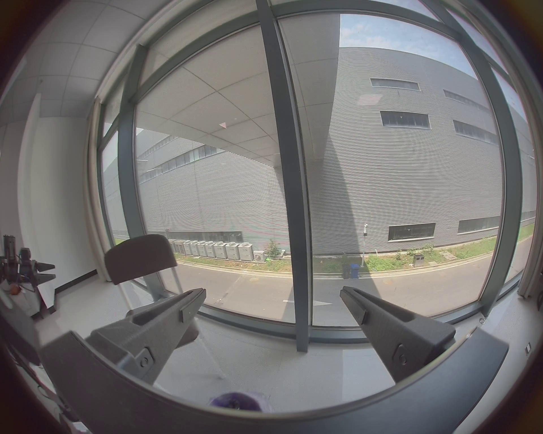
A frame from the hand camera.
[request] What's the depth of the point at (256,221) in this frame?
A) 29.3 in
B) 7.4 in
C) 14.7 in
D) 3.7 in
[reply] A) 29.3 in
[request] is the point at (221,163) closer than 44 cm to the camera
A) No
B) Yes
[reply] A) No
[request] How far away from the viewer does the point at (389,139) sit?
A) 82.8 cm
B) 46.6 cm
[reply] B) 46.6 cm
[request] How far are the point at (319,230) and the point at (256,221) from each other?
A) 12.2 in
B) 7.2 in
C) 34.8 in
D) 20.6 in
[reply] A) 12.2 in
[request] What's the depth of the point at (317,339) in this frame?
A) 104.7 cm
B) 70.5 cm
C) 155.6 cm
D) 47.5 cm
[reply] B) 70.5 cm
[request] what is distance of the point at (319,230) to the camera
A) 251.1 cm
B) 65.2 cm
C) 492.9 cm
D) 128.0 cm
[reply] B) 65.2 cm
